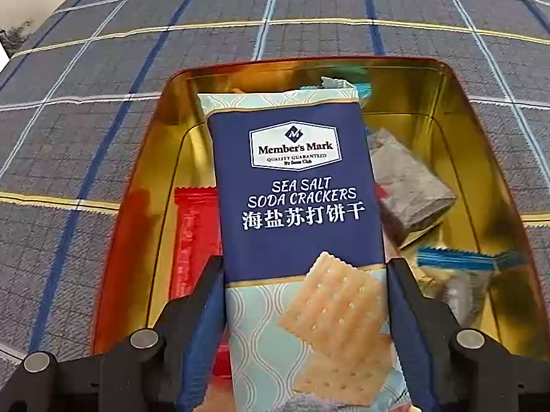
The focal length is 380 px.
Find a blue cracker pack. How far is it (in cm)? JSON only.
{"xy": [292, 155], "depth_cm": 11.7}
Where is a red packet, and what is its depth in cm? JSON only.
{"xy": [199, 239], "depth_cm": 18.4}
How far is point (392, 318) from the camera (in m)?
0.103
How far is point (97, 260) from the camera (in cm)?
19.4
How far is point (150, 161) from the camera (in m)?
0.188
